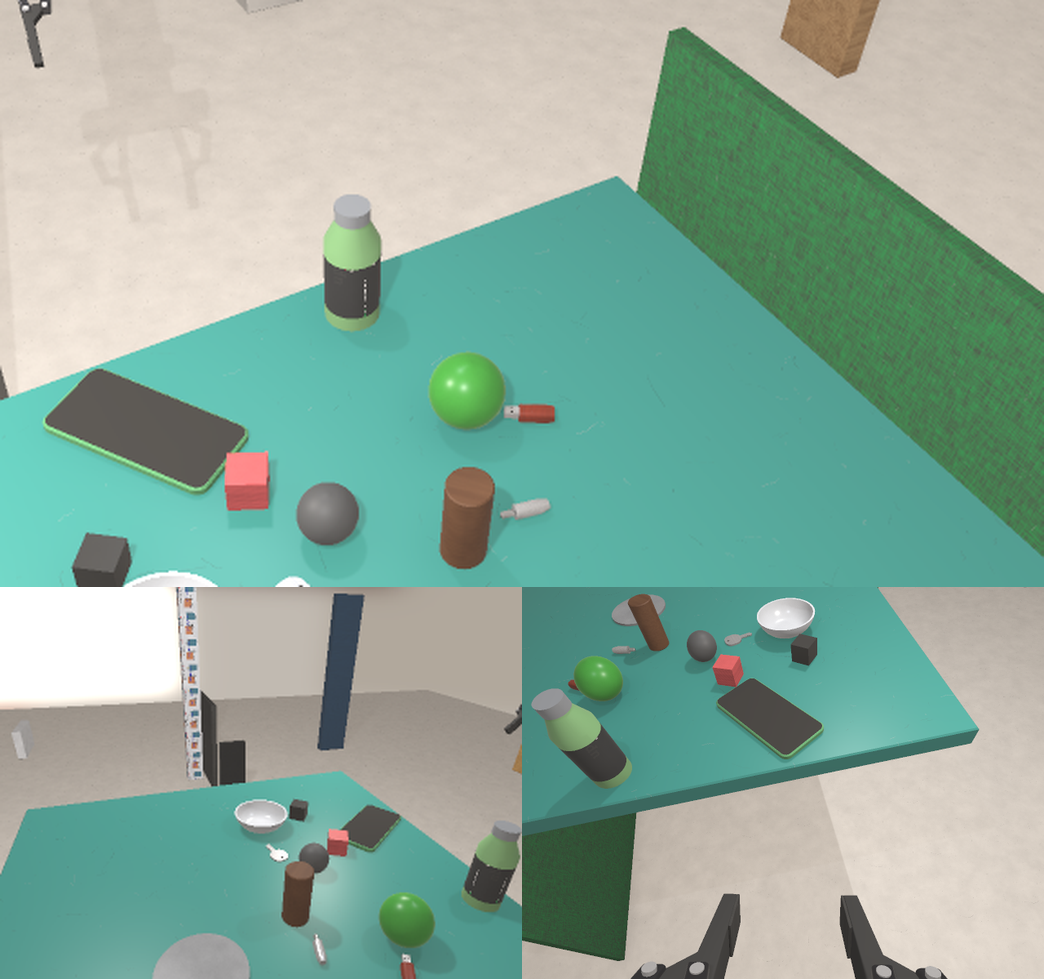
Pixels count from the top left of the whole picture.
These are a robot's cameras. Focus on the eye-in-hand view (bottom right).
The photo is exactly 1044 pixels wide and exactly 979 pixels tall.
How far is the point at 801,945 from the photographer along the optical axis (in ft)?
3.343

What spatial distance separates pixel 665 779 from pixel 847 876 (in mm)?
868

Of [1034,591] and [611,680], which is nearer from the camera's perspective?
[611,680]

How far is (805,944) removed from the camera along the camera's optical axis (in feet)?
3.344

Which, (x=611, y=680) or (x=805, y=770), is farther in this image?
(x=611, y=680)

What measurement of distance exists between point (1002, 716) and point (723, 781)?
150.3 cm

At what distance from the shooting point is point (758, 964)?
1000mm

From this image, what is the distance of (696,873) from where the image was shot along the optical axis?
1178 mm

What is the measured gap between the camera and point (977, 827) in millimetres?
1176

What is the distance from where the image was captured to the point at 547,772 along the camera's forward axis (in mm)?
426

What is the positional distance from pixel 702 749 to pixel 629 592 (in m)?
0.486

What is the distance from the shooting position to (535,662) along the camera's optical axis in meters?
0.571

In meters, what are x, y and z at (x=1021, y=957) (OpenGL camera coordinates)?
(0.685, -0.502, -0.947)

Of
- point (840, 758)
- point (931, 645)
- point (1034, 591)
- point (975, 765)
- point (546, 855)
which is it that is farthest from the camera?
point (1034, 591)

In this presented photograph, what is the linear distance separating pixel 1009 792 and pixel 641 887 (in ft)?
4.568

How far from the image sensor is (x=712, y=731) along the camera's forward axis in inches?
17.32

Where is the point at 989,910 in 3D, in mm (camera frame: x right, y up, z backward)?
(642, -394, -1024)
